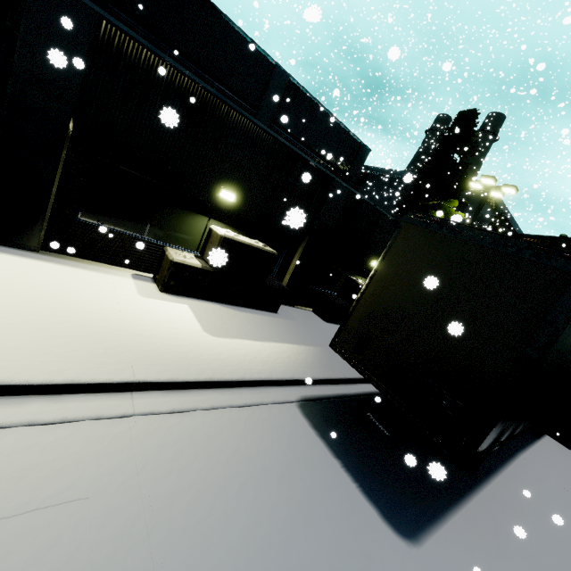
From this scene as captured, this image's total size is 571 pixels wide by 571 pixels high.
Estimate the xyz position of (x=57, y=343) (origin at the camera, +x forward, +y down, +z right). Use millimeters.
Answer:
(4102, 840, -3275)

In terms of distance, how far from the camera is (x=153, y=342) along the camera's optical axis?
16.9 feet

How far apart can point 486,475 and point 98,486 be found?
7645 mm

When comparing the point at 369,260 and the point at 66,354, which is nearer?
the point at 66,354

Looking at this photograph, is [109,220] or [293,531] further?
[109,220]

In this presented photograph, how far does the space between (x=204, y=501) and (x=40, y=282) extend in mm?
4923

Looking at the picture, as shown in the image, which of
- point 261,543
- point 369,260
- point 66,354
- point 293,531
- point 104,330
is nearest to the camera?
point 261,543

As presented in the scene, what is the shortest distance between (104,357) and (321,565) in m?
3.85

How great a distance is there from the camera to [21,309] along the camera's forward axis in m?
4.45

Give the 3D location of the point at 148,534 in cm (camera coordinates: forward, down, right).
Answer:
(271, 237, -130)

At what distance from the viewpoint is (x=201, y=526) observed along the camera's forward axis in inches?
117

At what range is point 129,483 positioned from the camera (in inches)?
120

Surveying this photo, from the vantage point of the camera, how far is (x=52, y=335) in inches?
165

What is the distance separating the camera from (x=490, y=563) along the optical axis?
416 cm

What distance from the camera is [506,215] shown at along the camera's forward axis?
1421 inches

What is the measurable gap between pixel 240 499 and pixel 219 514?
321 mm

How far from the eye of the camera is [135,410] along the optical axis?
3.87m

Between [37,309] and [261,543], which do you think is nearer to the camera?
[261,543]

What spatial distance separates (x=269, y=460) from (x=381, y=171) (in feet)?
147

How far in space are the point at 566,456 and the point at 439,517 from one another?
37.9 feet

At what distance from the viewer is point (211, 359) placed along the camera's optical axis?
542 centimetres

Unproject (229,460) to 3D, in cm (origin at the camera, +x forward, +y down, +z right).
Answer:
(385, 237, -75)

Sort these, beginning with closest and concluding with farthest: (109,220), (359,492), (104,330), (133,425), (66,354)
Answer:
(133,425), (66,354), (359,492), (104,330), (109,220)
